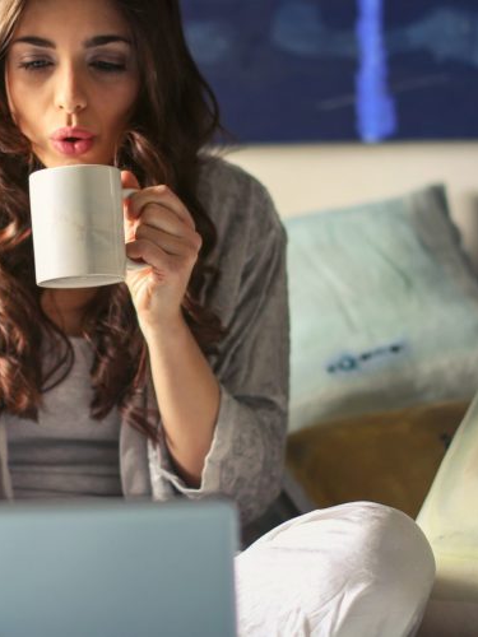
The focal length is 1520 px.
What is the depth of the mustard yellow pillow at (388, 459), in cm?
198.9
